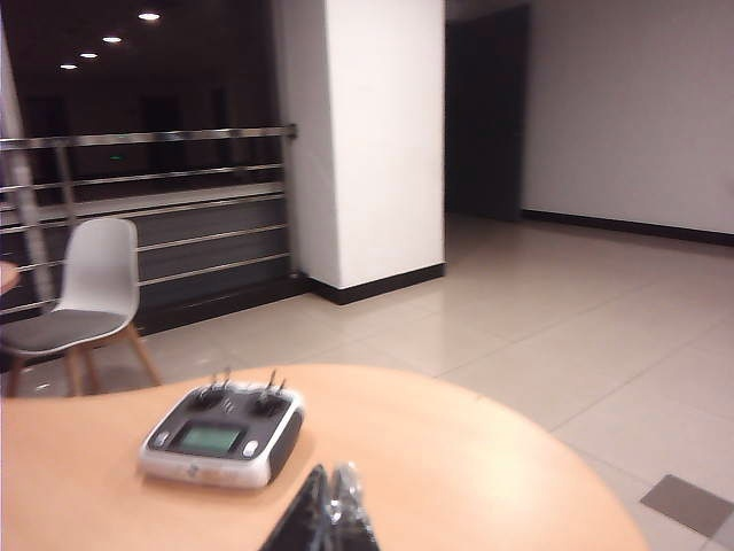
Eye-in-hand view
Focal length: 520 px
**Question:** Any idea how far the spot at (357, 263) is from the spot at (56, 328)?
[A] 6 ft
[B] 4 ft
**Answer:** A

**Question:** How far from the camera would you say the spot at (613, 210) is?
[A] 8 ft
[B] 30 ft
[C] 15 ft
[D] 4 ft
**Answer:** C

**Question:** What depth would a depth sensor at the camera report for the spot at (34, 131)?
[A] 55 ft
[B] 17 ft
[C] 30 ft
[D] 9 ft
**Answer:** D

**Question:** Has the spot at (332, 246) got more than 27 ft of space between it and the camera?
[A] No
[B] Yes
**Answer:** A

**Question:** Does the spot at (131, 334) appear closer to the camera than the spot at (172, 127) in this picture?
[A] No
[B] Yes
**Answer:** B

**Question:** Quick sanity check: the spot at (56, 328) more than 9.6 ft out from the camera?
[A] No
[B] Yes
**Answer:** A

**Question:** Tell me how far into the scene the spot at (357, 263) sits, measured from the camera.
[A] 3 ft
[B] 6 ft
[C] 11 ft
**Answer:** C

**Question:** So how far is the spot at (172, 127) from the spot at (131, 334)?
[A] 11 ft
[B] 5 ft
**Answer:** B

